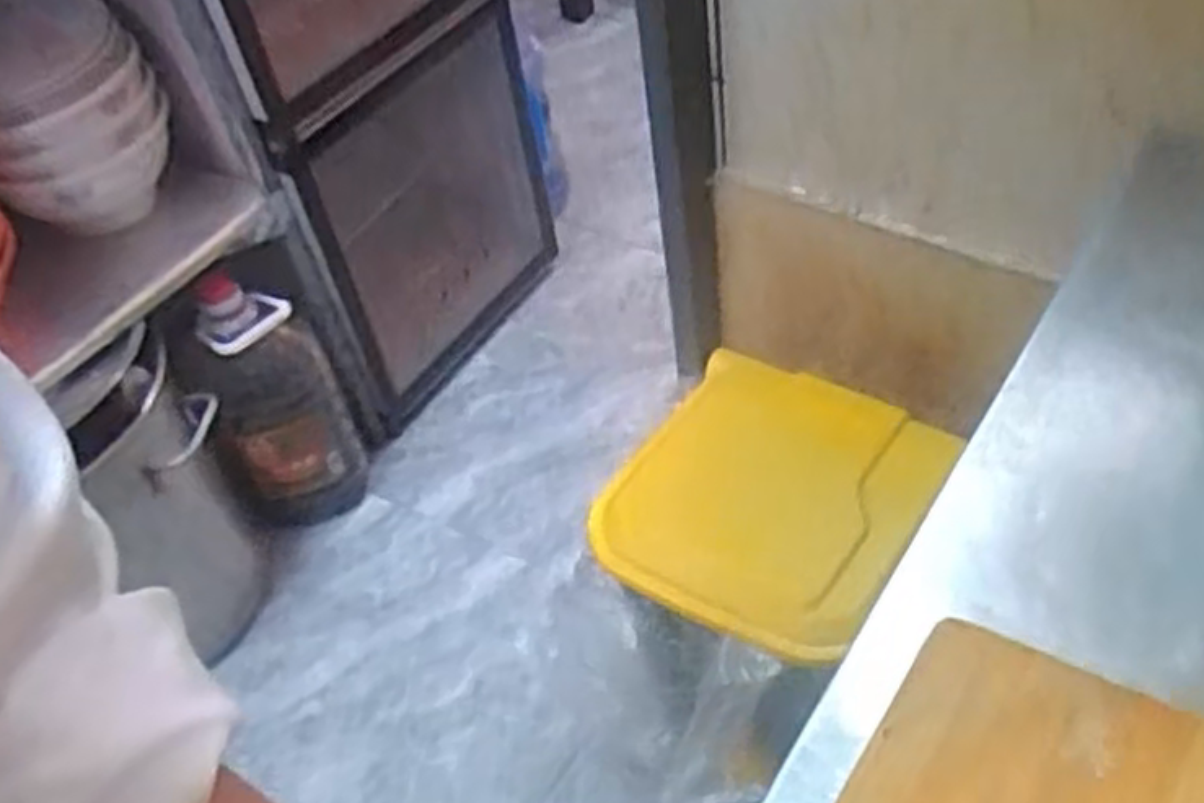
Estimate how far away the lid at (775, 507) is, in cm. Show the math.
Opposite edges: (637, 447), (893, 574)
Actual span ≈ 24.7 cm
Span in pixels = sqrt((893 - 637)^2 + (574 - 447)^2) = 286 px
Focal length ≈ 1160 px
Depth = focal length * actual span / span in pixels = 1160 * 24.7 / 286 = 100.2 cm
